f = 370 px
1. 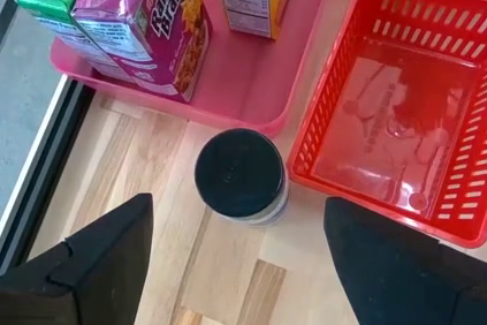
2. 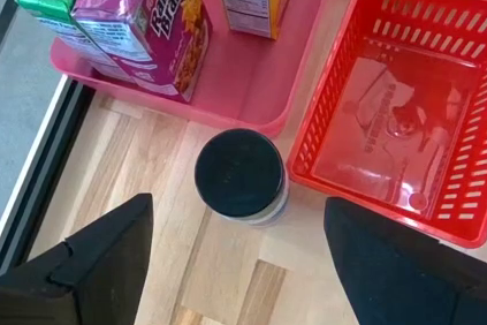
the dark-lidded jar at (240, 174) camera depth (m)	0.182
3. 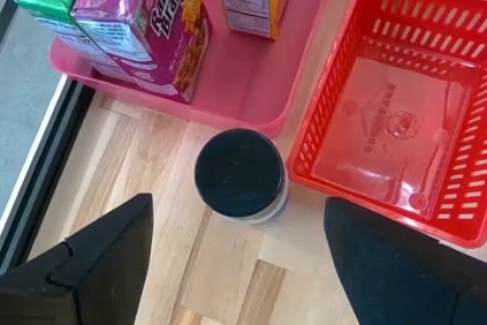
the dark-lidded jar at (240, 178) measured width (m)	0.046
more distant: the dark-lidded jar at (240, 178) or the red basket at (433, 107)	red basket
